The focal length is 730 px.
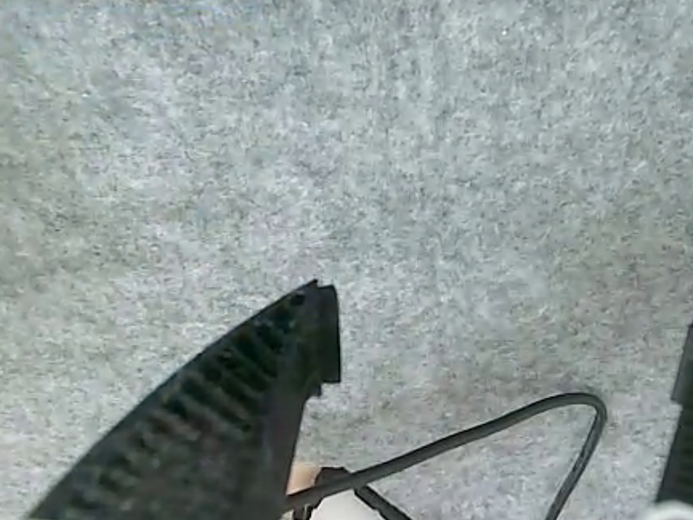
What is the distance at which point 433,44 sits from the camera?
16.9 cm

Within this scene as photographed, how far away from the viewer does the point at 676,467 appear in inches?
3.49

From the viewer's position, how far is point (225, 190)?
205mm

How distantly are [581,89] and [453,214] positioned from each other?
49mm

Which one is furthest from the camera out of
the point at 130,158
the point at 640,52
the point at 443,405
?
the point at 443,405

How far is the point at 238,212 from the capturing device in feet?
0.687

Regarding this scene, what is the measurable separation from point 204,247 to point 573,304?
4.36 inches

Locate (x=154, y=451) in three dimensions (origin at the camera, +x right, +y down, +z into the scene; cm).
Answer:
(-2.3, 2.3, 9.4)

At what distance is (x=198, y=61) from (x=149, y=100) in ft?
0.060

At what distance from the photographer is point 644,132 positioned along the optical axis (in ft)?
0.575

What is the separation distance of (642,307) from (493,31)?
9.7cm

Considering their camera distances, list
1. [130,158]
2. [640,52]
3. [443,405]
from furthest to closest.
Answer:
[443,405], [130,158], [640,52]

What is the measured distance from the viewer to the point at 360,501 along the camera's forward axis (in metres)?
0.290

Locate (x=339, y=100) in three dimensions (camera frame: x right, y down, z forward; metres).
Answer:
(-0.002, -0.040, 0.182)

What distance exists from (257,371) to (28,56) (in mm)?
123

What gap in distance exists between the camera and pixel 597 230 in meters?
0.196

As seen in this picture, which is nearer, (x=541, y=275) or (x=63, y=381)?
(x=541, y=275)

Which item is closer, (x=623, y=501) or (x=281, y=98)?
(x=281, y=98)

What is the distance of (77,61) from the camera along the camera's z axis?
0.186m

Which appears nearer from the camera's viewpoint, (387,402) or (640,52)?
(640,52)

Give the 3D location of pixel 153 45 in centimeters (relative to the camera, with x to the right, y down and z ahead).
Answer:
(-4.7, -5.3, 17.9)

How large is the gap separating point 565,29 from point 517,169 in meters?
0.039

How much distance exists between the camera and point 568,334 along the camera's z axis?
0.222 metres
